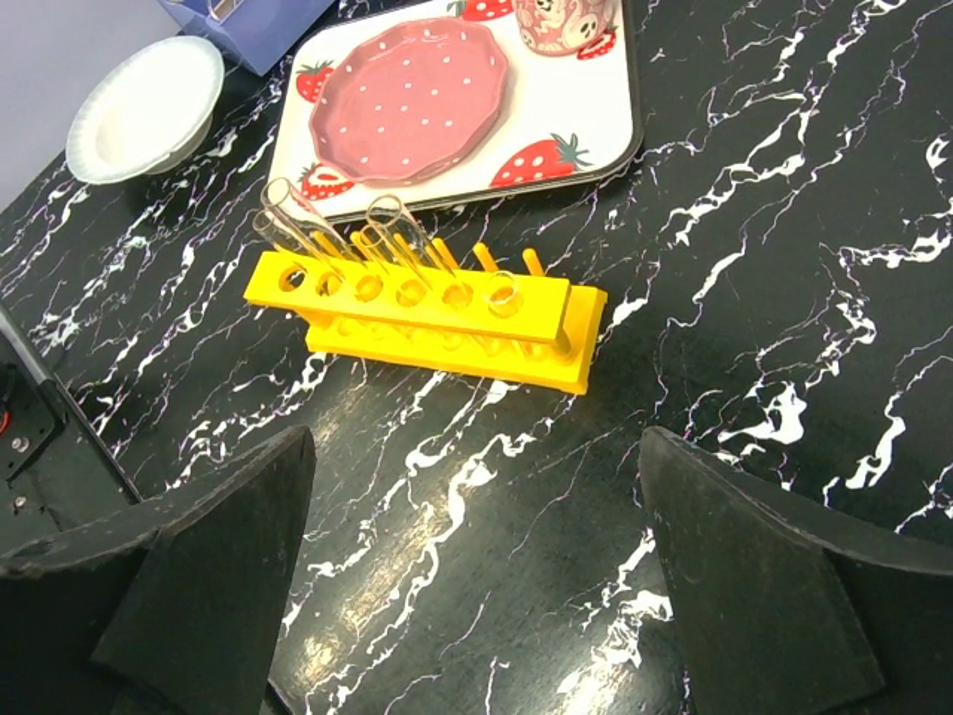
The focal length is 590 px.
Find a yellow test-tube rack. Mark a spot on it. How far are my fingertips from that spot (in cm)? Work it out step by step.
Where the fingertips would meet: at (475, 440), depth ~ 14.9 cm
Yellow test-tube rack: at (414, 313), depth ~ 36.3 cm
Forward = object depth - fingertip depth = 36.3 - 14.9 = 21.4 cm
Right of the fingertips ~ -4.0 cm
Down from the fingertips ~ -5.1 cm
Total distance = sqrt(forward**2 + right**2 + down**2) = sqrt(21.4**2 + (-4.0)**2 + (-5.1)**2) = 22.4 cm
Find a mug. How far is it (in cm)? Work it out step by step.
Pixel: (554, 26)
Edges: (520, 27), (605, 27)
Size in the image = 605 - 520 = 85 px
Physical size ~ 7.4 cm
Distance = focal length * physical size / size in the image = 590 * 7.4 / 85 = 51.4 cm
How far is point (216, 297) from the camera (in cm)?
54.9
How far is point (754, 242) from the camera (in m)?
0.410
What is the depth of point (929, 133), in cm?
40.1
